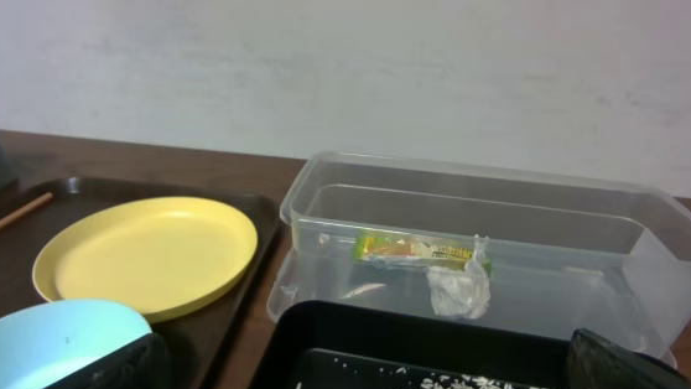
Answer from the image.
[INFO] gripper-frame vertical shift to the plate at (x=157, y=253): Down: 11.6 centimeters
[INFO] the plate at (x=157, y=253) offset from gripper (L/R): Left: 19.5 centimeters
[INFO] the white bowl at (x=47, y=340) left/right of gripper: Left
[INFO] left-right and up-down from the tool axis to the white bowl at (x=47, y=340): Left: 20.2 centimeters; down: 10.5 centimeters
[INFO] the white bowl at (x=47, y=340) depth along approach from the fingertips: 12.9 centimeters
